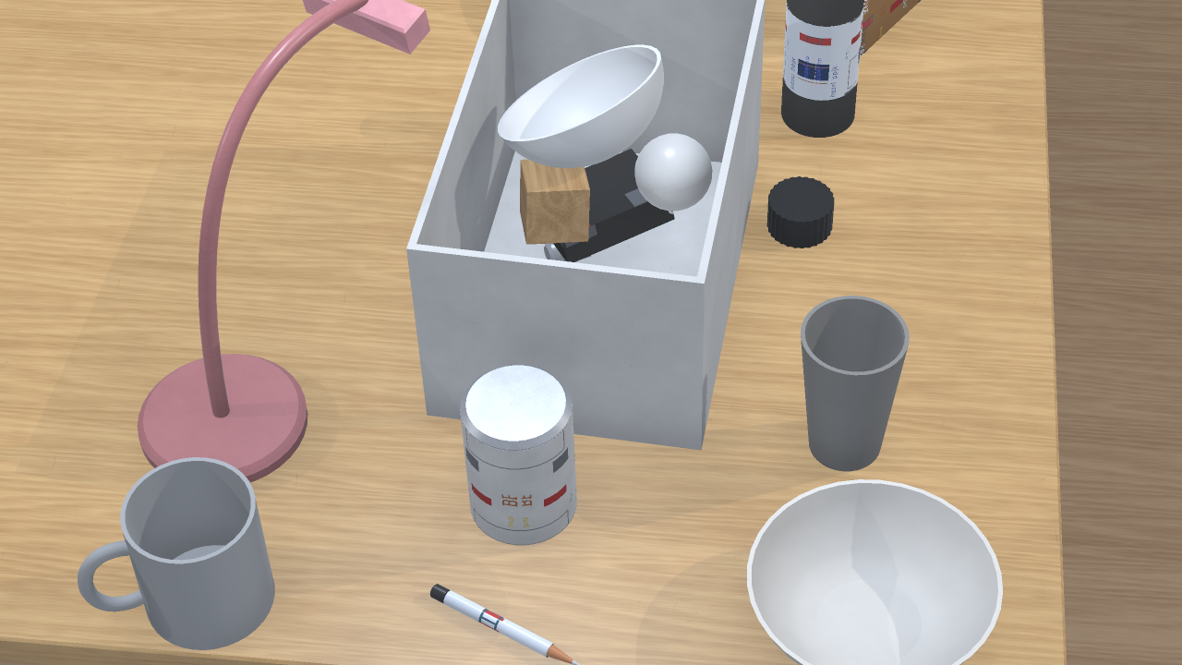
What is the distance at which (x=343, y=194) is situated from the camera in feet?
5.73

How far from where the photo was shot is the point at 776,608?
4.723 feet

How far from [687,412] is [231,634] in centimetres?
34.6

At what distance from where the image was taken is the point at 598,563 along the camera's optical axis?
149.4 centimetres

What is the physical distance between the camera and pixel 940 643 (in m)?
1.43

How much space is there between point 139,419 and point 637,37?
47.1 cm

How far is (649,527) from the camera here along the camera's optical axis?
151.4cm

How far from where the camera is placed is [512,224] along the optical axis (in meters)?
1.71

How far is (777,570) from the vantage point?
145.4 centimetres

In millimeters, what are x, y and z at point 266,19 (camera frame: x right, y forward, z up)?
(-280, 1897, 269)

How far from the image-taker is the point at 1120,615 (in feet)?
8.25

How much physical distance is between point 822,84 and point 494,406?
45.2 cm

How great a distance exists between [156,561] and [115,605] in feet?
0.26

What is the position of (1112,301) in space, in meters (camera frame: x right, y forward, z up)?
(0.674, 2.846, 0.040)

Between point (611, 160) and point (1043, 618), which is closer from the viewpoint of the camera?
point (1043, 618)

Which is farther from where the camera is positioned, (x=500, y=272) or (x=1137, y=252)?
(x=1137, y=252)

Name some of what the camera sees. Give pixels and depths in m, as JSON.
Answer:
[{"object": "can", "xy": [519, 453], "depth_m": 1.429}, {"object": "ball", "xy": [673, 172], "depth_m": 1.586}]

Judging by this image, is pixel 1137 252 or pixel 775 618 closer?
pixel 775 618
